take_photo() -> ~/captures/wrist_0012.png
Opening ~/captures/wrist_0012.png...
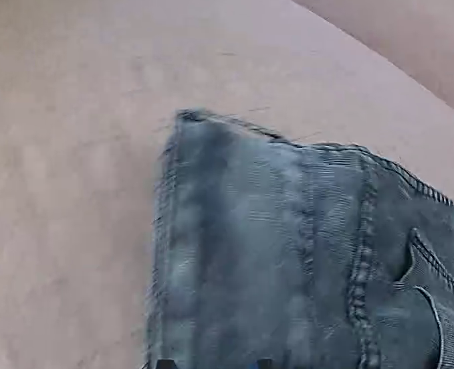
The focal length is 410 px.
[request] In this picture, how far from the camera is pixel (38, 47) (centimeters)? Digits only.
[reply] 25.2
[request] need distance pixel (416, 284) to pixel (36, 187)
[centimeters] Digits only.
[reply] 20.7
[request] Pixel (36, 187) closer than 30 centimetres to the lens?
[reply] yes
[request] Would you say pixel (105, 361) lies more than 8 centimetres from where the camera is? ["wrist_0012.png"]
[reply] yes
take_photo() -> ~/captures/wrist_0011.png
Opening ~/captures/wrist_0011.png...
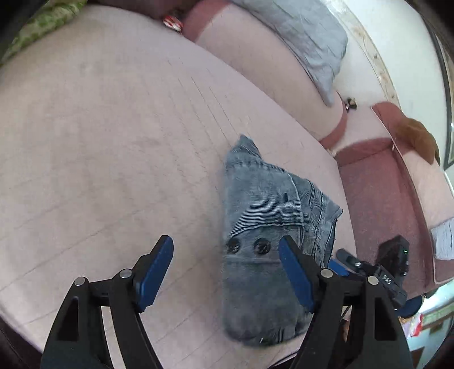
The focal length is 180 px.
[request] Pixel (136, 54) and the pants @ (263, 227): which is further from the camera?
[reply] pixel (136, 54)
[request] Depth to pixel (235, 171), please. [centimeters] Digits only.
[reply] 19.9
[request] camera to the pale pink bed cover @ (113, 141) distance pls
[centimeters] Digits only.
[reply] 14.4
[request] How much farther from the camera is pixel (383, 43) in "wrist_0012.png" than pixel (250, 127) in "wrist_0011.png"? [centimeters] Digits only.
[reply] 27.8
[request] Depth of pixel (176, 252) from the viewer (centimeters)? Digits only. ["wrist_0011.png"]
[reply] 14.7
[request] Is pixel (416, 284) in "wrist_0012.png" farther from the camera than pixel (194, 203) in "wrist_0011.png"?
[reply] yes
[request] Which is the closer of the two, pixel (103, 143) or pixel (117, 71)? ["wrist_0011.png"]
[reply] pixel (103, 143)
